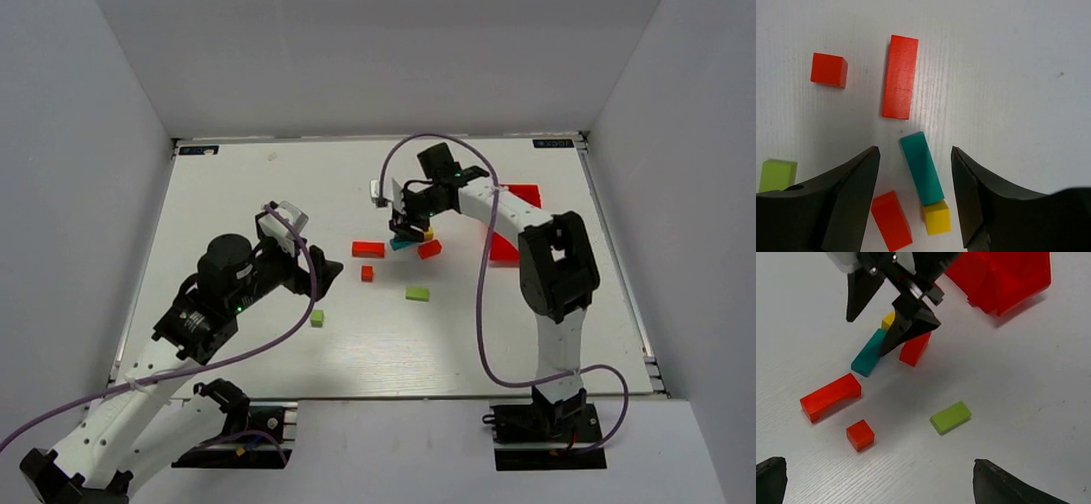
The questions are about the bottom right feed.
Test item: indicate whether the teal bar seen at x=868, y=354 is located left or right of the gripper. left
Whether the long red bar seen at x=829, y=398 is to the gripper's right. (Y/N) N
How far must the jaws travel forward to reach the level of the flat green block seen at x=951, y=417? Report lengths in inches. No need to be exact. 8 inches
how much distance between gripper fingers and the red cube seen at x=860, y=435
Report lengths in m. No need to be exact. 0.25 meters
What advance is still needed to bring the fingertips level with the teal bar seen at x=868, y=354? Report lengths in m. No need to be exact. 0.29 meters
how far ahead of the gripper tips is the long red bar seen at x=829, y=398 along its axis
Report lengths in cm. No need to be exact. 21 centimeters
